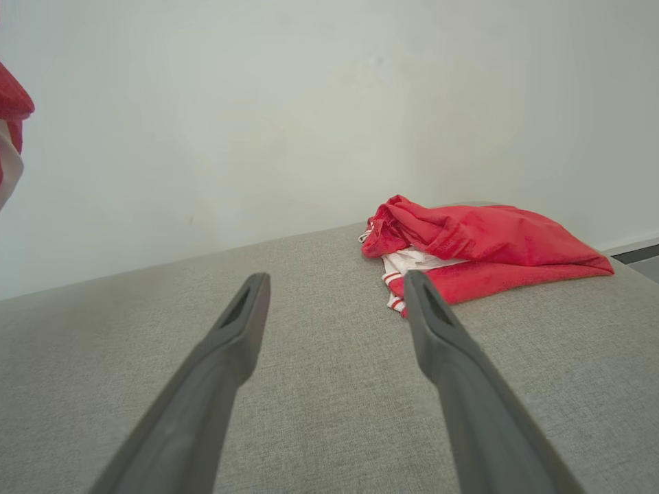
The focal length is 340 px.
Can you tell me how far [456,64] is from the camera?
0.553 m

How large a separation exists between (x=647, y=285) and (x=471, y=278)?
0.505ft

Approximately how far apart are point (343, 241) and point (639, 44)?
682 mm

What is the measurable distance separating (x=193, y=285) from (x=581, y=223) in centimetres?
79.6

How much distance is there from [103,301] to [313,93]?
41.7 cm

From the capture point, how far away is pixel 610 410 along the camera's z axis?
0.183 m

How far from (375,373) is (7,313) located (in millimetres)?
441

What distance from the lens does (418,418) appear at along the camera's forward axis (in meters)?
0.198

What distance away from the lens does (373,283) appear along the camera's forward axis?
320 millimetres

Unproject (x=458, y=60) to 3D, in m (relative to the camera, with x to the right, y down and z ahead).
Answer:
(0.216, -0.315, 0.551)

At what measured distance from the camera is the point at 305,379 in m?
0.233

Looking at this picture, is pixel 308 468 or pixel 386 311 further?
pixel 386 311

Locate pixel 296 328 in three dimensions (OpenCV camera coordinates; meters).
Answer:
(-0.026, 0.067, 0.279)

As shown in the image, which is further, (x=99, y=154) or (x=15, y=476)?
(x=99, y=154)

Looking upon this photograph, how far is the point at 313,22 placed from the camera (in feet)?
1.668

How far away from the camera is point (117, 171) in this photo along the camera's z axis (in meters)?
0.565

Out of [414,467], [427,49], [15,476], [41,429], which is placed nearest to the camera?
[414,467]

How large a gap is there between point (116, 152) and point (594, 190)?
924mm

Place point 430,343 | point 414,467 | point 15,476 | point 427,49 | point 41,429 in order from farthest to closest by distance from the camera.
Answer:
point 427,49, point 41,429, point 15,476, point 414,467, point 430,343

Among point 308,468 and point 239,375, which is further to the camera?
point 308,468

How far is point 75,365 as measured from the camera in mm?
283

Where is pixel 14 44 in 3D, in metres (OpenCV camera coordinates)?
(-0.451, -0.291, 0.477)

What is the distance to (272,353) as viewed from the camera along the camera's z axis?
0.258 meters
